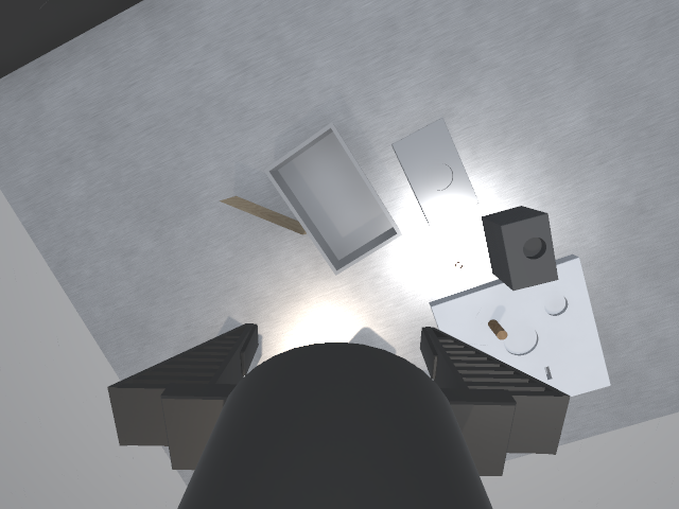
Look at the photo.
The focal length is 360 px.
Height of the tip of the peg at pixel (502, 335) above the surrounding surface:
3.1 cm
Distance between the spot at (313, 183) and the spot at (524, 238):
24.2 cm
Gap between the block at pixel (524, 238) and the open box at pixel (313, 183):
10.1 cm
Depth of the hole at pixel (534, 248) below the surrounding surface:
1.0 cm
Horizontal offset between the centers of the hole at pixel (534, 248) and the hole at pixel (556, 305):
10.3 cm
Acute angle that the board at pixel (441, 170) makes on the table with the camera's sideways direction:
63 degrees
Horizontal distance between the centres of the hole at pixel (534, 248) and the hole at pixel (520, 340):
13.5 cm
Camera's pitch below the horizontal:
75 degrees
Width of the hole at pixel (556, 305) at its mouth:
2.8 cm
